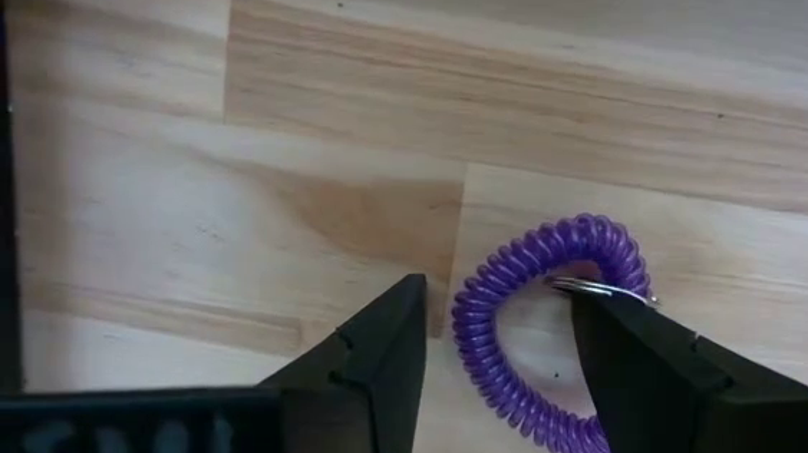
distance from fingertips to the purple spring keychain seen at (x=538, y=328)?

It measures 1.4 centimeters.

